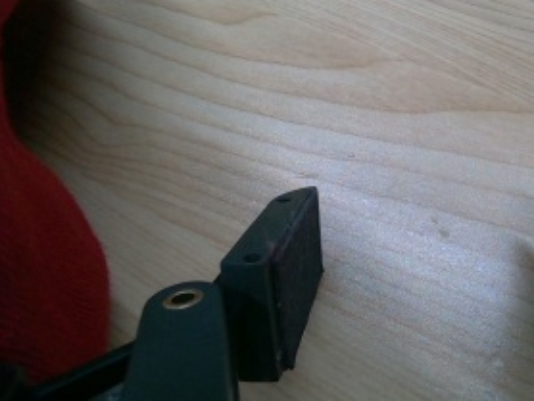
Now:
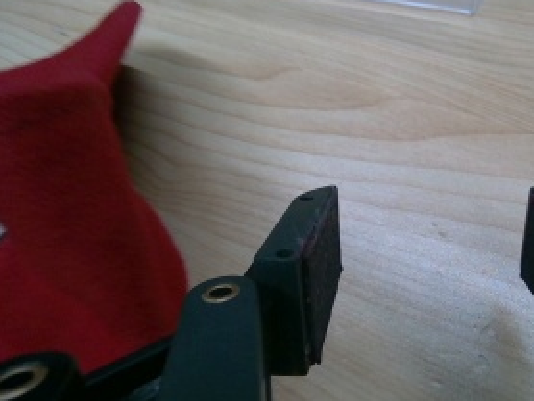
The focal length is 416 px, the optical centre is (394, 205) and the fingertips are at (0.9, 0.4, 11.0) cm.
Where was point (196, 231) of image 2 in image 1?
[135, 210]
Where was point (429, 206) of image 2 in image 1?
[428, 196]
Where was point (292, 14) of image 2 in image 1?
out of view
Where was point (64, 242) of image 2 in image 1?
out of view
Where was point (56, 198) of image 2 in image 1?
out of view
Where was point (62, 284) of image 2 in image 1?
out of view
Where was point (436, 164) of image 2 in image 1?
[440, 144]
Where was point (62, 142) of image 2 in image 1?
out of view
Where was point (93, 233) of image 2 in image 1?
out of view
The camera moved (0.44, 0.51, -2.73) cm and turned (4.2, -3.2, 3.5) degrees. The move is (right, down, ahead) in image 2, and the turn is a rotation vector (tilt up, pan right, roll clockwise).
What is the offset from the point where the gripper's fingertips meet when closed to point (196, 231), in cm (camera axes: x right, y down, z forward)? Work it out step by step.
Match in image 1: (135, 210)
Lens distortion: small
Corrected for the turn = (135, 210) rotated by (-4.2, 3.2, -3.5) degrees = (167, 255)
Parallax in x = 167 - 196 = -29 px
Pixels from centre = 167 - 394 = -227 px
Depth = (focal length * move right - pixels from centre * move ahead) / parallax = (416 * 0.44 - (-227) * (-2.73)) / (-29) = (183.04 - 619.71) / (-29) = -436.67 / (-29) = 15.1 cm
Right of the camera = (x - centre x) * depth / focal length = (196 - 394) * 15.1 / 416 = -7.2 cm
Down from the camera = (y - centre y) * depth / focal length = (231 - 205) * 15.1 / 416 = 0.9 cm
From the fingertips = (right, down, depth) - fingertips = (-7.2, 0.9, 15.1) - (0.9, 0.4, 11.0) = (-8.1, 0.5, 4.1) cm
Between the fingers? no
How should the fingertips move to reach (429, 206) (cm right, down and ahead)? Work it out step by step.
Match in image 1: (428, 196)
Lens distortion: small
Corrected for the turn = (428, 196) rotated by (-4.2, 3.2, -3.5) degrees = (452, 224)
Parallax in x = 452 - 429 = 23 px
Pixels from centre = 452 - 394 = 58 px
Depth = (focal length * move right - pixels from centre * move ahead) / parallax = (416 * 0.44 - 58 * (-2.73)) / 23 = (183.04 - (-158.34)) / 23 = 341.38 / 23 = 14.8 cm
Right of the camera = (x - centre x) * depth / focal length = (429 - 394) * 14.8 / 416 = 1.2 cm
Down from the camera = (y - centre y) * depth / focal length = (206 - 205) * 14.8 / 416 = 0.0 cm
From the fingertips = (right, down, depth) - fingertips = (1.2, 0.0, 14.8) - (0.9, 0.4, 11.0) = (0.3, -0.4, 3.8) cm
Between the fingers? no
